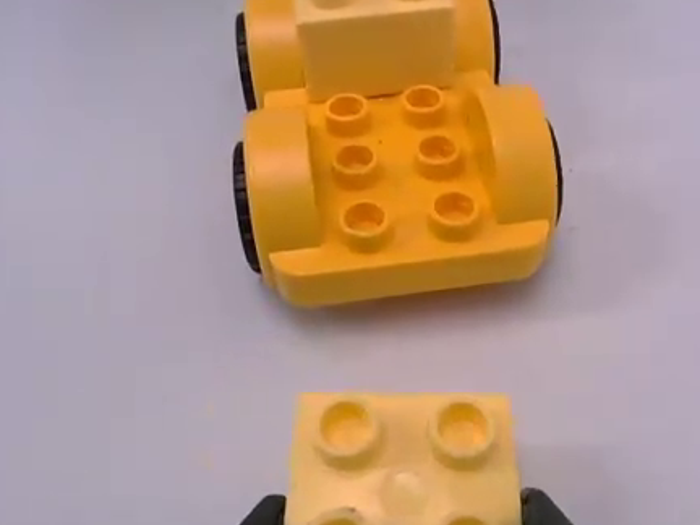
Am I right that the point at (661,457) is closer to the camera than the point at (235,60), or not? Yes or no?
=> yes
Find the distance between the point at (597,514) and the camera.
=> 0.10 m
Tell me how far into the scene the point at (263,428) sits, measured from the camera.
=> 0.12 m
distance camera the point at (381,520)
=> 0.08 m
